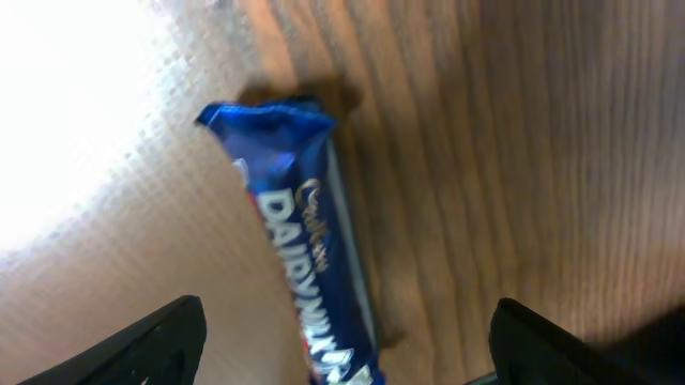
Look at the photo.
> is the gripper right of the bar at [305, 257]
Options: Yes | No
Yes
> Report the bar at [305, 257]'s offset above or below the gripper's aim line in the tool frame.
up: 0.8 centimetres
> The bar at [305, 257]: how far in front of the fingers, along the direction the hand points?
1.6 centimetres
